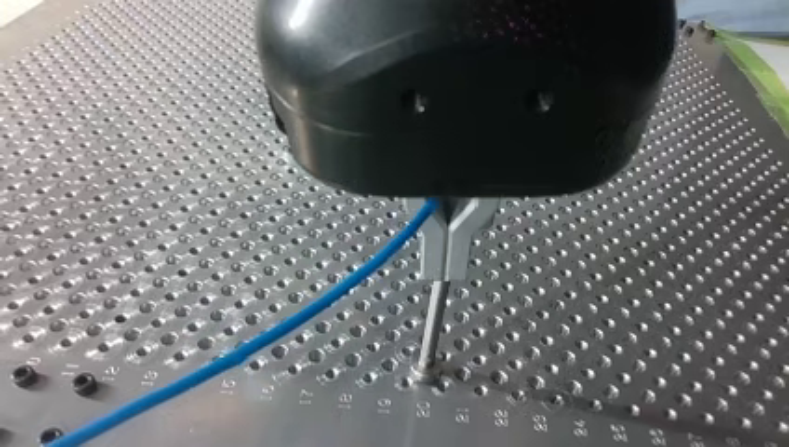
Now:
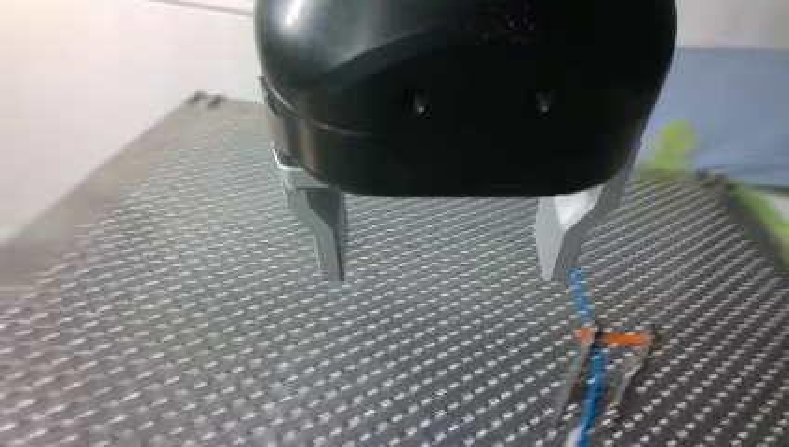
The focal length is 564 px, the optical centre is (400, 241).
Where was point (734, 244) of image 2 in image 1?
[704, 88]
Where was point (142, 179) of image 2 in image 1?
[43, 39]
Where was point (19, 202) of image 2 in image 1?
out of view
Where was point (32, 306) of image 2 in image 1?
out of view
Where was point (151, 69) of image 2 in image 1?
out of view
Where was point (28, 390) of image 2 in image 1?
out of view
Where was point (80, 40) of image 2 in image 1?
out of view
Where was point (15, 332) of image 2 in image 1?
out of view
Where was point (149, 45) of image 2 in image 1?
out of view
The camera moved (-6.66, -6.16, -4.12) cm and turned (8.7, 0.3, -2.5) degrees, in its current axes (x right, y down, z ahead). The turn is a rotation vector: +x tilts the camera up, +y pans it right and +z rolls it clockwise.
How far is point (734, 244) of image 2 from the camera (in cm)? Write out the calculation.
In image 1: (704, 88)
Lens distortion: small
Without the rotation = (704, 88) rotated by (-8.7, -0.3, 2.5) degrees = (696, 190)
Shift in y = 190 − 244 = -54 px
Pixels from centre = 190 − 241 = -51 px
Depth = (focal length × move down − pixels from centre × move ahead) / shift = (564 × (-6.16) − (-51) × (-4.12)) / (-54) = (-3474.24 − 210.12) / (-54) = -3684.36 / (-54) = 68.2 cm
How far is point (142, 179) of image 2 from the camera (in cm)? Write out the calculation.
In image 1: (43, 39)
Lens distortion: small
Without the rotation = (43, 39) rotated by (-8.7, -0.3, 2.5) degrees = (61, 116)
Shift in x = 61 − 142 = -81 px
Pixels from centre = 61 − 400 = -339 px
Depth = (focal length × move right − pixels from centre × move ahead) / shift = (564 × (-6.66) − (-339) × (-4.12)) / (-81) = (-3756.24 − 1396.68) / (-81) = -5152.92 / (-81) = 63.6 cm
